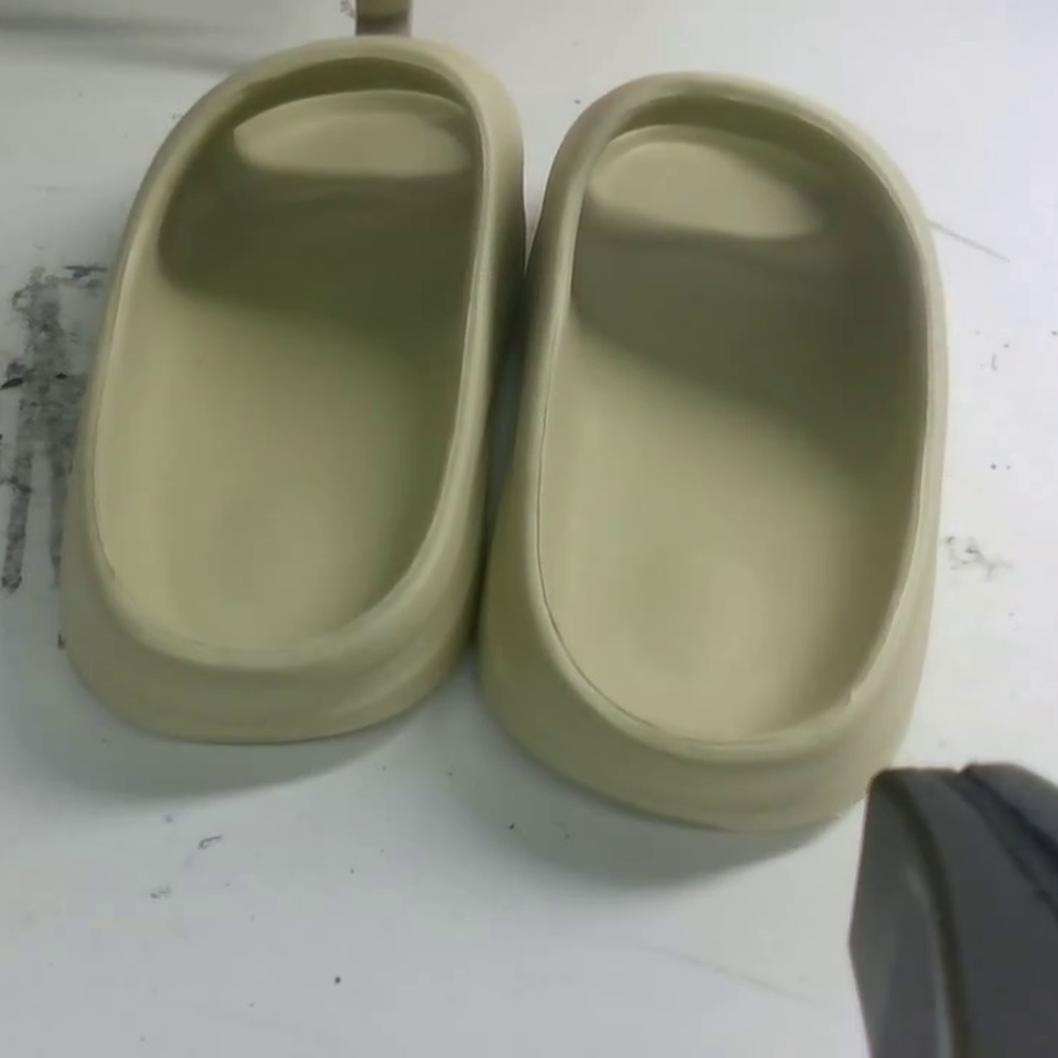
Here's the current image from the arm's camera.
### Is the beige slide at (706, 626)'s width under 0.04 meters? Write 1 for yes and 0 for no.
0

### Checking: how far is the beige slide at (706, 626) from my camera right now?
It's about 27.4 centimeters away.

